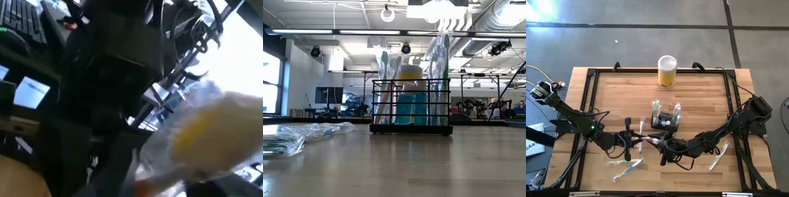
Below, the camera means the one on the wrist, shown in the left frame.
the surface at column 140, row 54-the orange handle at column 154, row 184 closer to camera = The orange handle at column 154, row 184
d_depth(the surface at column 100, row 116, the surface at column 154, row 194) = 10.9 centimeters
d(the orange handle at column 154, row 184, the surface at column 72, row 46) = 17.4 centimeters
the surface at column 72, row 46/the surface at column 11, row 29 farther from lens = The surface at column 11, row 29
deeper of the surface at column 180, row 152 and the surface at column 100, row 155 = The surface at column 100, row 155
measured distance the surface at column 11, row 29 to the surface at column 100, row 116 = 71.5 centimeters
